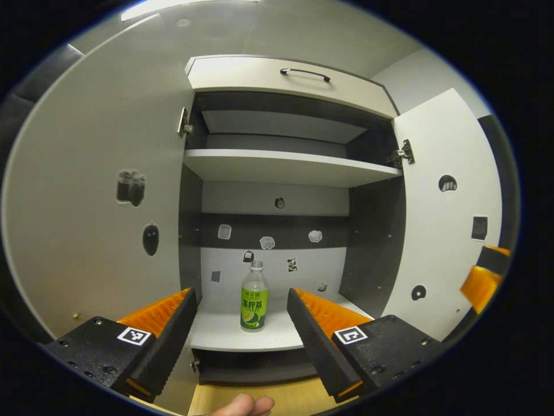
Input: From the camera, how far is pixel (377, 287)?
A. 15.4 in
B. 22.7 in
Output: A.
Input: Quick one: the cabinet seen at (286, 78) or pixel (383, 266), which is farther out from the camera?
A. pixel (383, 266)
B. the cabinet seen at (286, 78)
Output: A.
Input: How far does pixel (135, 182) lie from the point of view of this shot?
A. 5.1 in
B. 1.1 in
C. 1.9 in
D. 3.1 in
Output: A.
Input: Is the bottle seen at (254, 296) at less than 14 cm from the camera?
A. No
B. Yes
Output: A.
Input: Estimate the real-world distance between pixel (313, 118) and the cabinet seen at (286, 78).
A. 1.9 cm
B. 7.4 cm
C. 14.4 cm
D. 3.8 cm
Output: C.
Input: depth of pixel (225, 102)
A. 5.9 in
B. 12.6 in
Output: B.
